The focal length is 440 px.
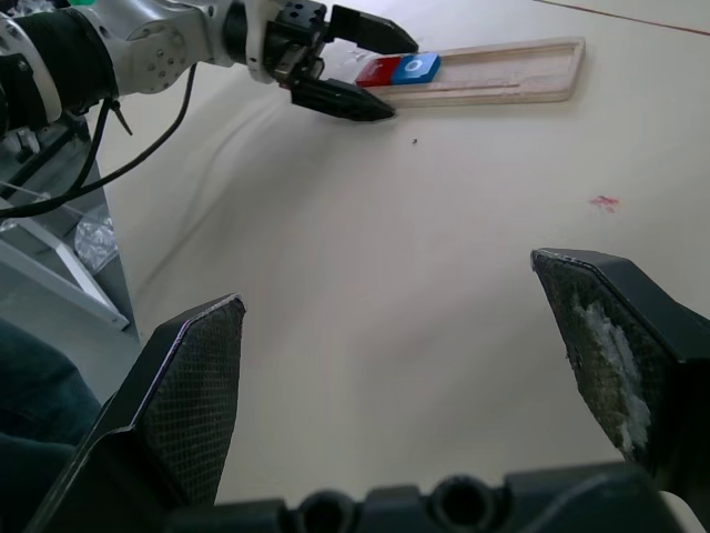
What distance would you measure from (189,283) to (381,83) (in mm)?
207

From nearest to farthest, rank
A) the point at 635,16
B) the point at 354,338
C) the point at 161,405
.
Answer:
the point at 161,405 → the point at 354,338 → the point at 635,16

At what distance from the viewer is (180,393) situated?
6.8cm

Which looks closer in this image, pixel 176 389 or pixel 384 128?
pixel 176 389

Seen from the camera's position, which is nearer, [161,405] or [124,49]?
[161,405]

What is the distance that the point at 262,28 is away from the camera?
12.09 inches

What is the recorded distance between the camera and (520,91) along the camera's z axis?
0.283m

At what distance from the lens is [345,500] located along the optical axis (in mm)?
54

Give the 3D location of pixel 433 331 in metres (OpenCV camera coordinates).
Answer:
(0.039, 0.030, 0.204)

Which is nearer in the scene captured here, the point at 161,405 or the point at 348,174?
the point at 161,405

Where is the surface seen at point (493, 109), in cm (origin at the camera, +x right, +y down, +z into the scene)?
(9.4, -10.3, 28.5)

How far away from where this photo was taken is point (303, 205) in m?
0.287

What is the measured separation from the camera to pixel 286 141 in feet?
1.091

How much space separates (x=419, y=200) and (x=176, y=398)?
0.210m

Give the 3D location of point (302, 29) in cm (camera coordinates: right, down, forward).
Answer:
(-3.3, -16.8, 30.8)

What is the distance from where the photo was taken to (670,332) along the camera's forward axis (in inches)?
2.34

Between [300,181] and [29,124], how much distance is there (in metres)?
0.172

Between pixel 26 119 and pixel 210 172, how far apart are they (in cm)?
12.0

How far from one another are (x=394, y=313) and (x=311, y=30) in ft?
0.715

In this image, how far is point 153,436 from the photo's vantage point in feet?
0.199

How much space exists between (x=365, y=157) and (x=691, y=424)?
25.9 centimetres

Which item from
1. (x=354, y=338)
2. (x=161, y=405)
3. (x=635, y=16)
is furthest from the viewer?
(x=635, y=16)

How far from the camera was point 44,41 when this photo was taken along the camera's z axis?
0.264m
